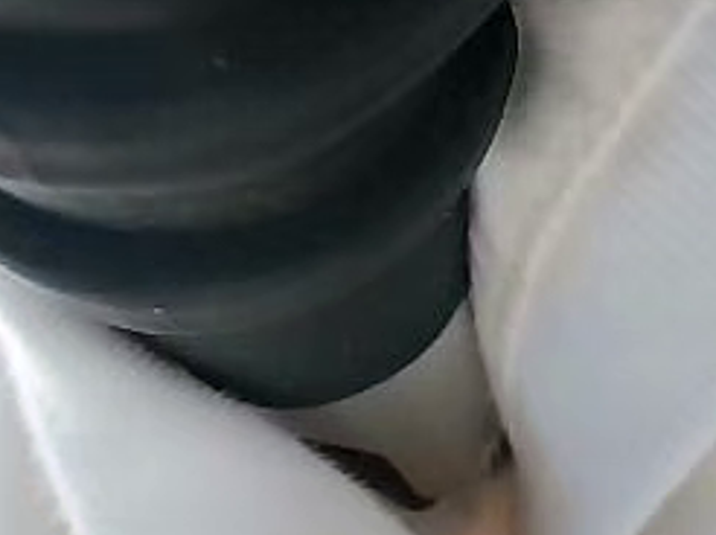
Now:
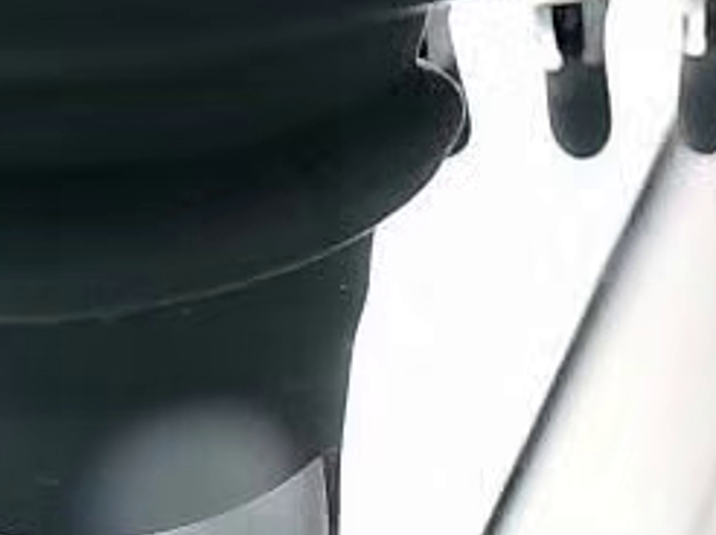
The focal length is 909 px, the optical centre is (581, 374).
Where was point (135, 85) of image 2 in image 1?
on the gripper
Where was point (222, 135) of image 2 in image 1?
on the gripper
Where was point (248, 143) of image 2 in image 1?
on the gripper
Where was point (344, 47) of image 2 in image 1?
on the gripper
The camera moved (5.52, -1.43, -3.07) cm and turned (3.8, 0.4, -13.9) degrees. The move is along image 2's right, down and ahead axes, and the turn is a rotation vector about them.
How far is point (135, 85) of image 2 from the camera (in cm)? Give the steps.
In image 1: it moves with the camera, so can't triangulate
Estimated depth: about 5.4 cm
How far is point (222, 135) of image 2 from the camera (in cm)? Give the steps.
In image 1: it moves with the camera, so can't triangulate
Estimated depth: about 6.0 cm
